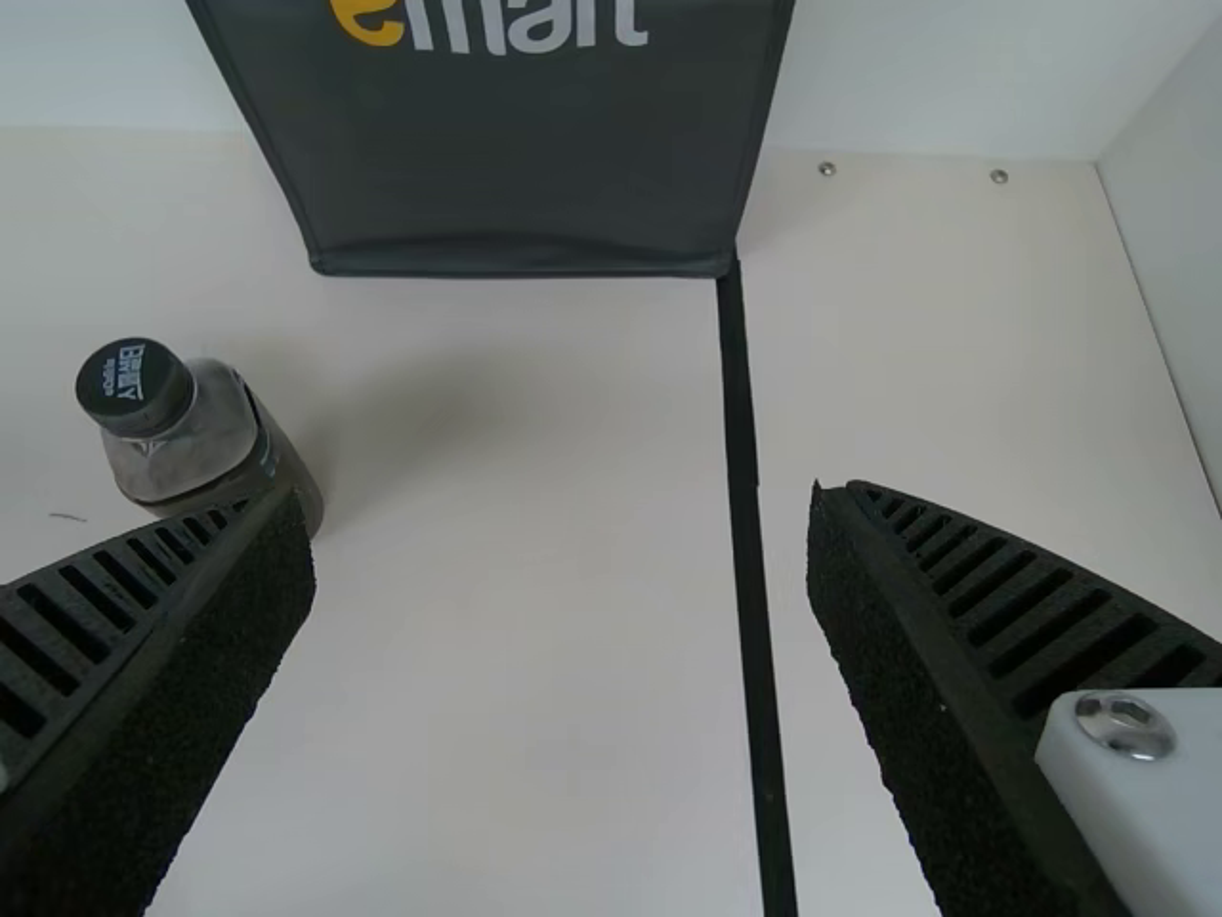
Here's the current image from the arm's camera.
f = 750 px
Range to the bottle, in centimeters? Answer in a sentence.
Seen from the camera, the bottle lies at a depth of 32.5 cm.
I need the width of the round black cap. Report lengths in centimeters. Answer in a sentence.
Edge to edge, the round black cap spans 4.2 cm.
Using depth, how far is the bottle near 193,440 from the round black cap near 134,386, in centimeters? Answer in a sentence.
The bottle near 193,440 and the round black cap near 134,386 sit about 3.5 cm from each other.
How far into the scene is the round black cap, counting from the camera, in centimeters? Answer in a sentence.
From where the picture was taken, the round black cap is about 29.9 cm away.
